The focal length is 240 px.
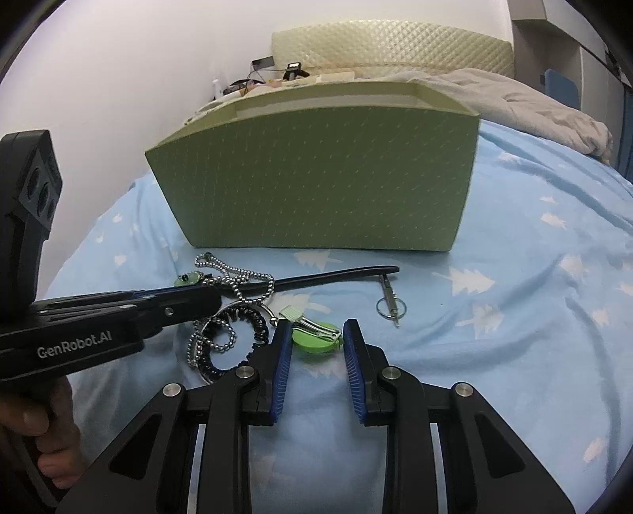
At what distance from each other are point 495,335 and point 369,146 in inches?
5.24

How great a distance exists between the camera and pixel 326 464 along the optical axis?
0.268 ft

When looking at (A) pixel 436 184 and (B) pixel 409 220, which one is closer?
(A) pixel 436 184

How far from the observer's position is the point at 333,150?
0.132 m

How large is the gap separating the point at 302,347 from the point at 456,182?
5.20 inches

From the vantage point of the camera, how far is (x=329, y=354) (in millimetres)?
123

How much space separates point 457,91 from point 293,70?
1.126 m

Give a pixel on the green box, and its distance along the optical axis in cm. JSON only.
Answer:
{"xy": [317, 178], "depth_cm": 14.7}

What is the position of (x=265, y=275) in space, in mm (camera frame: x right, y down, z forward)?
(-36, 9, 176)

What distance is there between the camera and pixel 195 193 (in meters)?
0.170

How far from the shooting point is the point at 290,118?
0.122m

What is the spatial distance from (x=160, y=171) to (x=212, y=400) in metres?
0.175

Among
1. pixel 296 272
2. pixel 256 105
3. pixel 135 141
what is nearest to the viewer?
pixel 296 272

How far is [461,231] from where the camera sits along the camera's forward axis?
0.600 ft

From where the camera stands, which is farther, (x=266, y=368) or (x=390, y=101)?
(x=390, y=101)

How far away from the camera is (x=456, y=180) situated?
0.124 metres

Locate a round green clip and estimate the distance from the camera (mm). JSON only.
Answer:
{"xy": [314, 340], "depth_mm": 120}

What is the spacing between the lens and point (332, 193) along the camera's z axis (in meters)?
0.153

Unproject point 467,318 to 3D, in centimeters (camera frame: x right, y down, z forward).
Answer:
(9.3, 3.3, 12.4)
